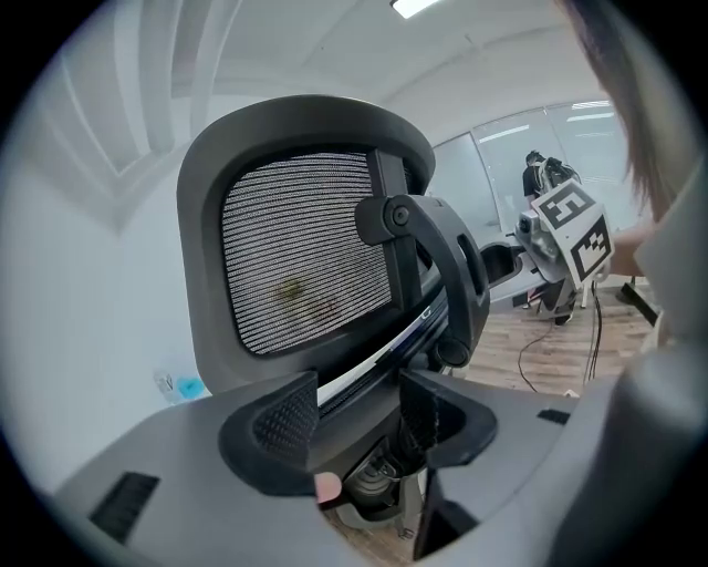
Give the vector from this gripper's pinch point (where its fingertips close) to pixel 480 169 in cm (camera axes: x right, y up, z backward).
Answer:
(168.4, 158.3, -156.2)

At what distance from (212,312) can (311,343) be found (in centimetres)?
6.0

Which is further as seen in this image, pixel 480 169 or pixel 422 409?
pixel 480 169

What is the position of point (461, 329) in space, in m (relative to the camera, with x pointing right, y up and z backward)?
(0.070, -0.030, -0.096)

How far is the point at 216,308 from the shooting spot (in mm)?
75

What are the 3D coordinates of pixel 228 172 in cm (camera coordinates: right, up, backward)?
(-7.0, 6.2, -6.9)

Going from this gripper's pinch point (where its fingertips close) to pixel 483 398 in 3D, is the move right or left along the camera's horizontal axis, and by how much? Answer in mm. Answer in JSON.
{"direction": "right", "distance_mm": 41}

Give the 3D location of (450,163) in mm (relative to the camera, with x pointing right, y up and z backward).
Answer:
(1371, 1721, -1891)

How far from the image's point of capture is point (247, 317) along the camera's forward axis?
0.087 metres

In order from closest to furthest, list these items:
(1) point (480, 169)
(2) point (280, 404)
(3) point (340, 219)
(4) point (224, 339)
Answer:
(2) point (280, 404) → (4) point (224, 339) → (3) point (340, 219) → (1) point (480, 169)

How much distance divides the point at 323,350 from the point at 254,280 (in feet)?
0.194

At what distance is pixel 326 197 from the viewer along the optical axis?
0.335ft

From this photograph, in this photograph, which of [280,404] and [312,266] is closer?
[280,404]

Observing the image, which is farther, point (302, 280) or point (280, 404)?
point (302, 280)

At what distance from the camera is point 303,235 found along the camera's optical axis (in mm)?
99

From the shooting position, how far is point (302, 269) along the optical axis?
0.099m

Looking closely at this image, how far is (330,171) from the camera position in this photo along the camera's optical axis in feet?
0.330

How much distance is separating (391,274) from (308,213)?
0.070 m

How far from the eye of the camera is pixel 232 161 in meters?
0.068

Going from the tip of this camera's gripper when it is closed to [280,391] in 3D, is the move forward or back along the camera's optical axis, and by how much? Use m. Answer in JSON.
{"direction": "back", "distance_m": 0.050}

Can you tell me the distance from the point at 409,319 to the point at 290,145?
0.150 m

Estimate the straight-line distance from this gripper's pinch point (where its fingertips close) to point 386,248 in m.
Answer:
0.080

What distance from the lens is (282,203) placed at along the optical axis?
0.093 meters

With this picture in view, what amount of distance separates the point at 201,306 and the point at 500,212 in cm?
276.5

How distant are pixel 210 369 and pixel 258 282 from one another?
5.9 centimetres

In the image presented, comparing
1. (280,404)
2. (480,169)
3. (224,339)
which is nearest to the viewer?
(280,404)

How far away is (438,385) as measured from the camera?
0.210ft
